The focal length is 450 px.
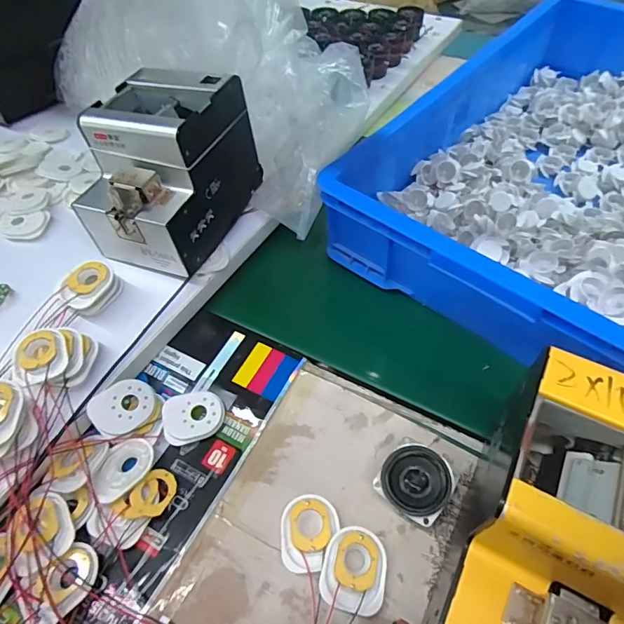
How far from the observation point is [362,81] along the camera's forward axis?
0.56m

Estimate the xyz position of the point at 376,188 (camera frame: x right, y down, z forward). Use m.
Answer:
(0.080, -0.152, 0.551)

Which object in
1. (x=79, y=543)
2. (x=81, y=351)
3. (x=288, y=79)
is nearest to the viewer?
(x=79, y=543)

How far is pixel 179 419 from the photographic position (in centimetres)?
42.1

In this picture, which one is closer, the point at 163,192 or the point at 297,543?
the point at 297,543

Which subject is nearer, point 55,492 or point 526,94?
point 55,492

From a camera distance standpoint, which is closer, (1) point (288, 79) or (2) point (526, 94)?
(1) point (288, 79)

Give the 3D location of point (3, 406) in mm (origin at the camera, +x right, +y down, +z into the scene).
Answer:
(-263, 80, 379)

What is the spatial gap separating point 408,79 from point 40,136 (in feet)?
2.03

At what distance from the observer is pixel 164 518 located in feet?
1.25

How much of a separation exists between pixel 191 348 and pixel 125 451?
139 mm

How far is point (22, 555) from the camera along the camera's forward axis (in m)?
0.34

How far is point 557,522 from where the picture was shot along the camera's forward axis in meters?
0.23

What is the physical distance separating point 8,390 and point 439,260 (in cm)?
40.4

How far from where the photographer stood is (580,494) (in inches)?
10.69

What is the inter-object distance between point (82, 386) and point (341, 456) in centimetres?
25.0

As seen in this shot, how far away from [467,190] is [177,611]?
1.800 feet

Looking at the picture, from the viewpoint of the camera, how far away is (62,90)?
2.335 ft

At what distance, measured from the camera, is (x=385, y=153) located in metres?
0.54

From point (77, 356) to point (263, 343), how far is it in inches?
7.01

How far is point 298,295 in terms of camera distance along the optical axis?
60.9 centimetres

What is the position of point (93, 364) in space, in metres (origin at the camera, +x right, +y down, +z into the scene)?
(-0.209, 0.051, 0.426)

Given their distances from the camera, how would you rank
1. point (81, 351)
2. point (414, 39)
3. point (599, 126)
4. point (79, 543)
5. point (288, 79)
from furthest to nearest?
point (414, 39) > point (599, 126) > point (288, 79) > point (81, 351) > point (79, 543)
